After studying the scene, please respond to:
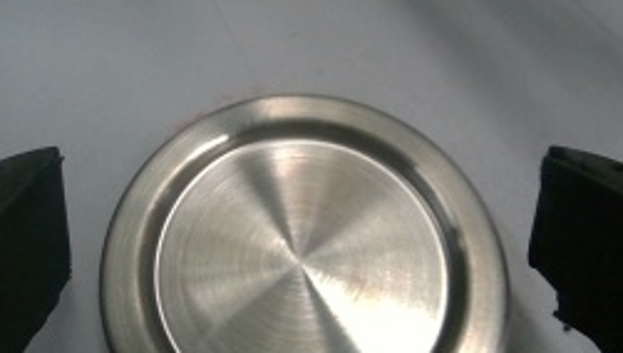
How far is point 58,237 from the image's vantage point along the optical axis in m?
0.082

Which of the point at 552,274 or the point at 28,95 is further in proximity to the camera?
the point at 28,95

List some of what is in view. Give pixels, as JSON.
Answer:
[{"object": "lid", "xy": [301, 267]}]

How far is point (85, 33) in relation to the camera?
14.4 cm

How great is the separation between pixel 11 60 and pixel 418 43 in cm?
11.2

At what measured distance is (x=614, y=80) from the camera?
14.4 centimetres

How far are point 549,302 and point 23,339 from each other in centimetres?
9.7

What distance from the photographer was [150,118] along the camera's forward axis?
0.434ft

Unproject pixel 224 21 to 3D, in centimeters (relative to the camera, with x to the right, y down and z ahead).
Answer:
(-2.5, -4.4, 14.9)

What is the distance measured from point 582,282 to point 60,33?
13.7 cm

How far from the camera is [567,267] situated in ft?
0.286

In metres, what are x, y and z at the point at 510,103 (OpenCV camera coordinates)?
(0.049, -0.018, 0.139)

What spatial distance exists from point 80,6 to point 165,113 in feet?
0.159

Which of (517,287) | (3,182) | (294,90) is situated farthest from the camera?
(294,90)

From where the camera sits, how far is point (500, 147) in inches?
5.22

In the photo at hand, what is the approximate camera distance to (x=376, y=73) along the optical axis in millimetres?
142

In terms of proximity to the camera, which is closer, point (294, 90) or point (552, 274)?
point (552, 274)

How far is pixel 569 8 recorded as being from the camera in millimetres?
155
